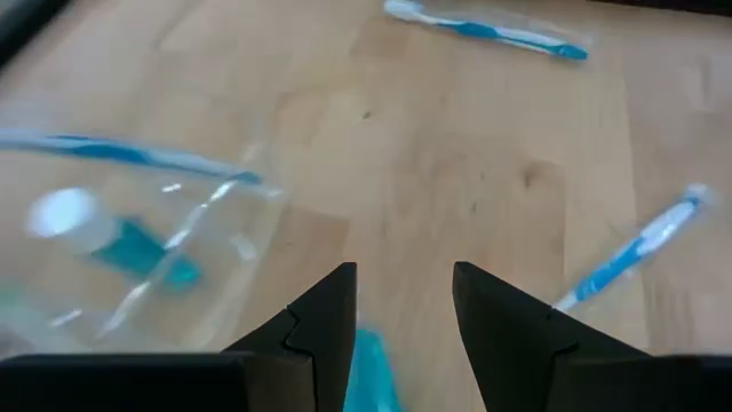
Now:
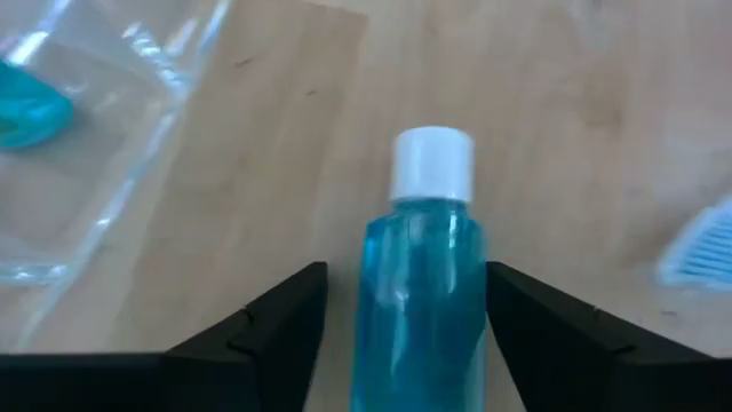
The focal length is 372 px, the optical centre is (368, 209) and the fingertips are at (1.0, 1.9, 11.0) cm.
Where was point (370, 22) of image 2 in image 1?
[351, 224]
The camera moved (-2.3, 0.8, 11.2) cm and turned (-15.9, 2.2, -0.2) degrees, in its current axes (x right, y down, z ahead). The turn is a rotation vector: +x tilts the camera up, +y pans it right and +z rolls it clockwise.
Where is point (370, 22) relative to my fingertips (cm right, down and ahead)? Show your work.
In image 1: (351, 224)
Lens distortion: small
With the camera's turn undone = (351, 224) rotated by (15.9, -2.2, 0.2) degrees = (336, 119)
Parallax in y = 119 - 22 = 97 px
Pixels from centre = 119 - 209 = -90 px
Depth = (focal length * move down - pixels from centre * move ahead) / parallax = (372 * 0.8 - (-90) * 11.2) / 97 = (297.6 - (-1008)) / 97 = 1305.6 / 97 = 13.5 cm
Right of the camera = (x - centre x) * depth / focal length = (370 - 368) * 13.5 / 372 = 0.1 cm
Down from the camera = (y - centre y) * depth / focal length = (22 - 209) * 13.5 / 372 = -6.8 cm
From the fingertips = (right, down, depth) - fingertips = (0.1, -6.8, 13.5) - (1.0, 1.9, 11.0) = (-0.9, -8.7, 2.5) cm
Between the fingers? no
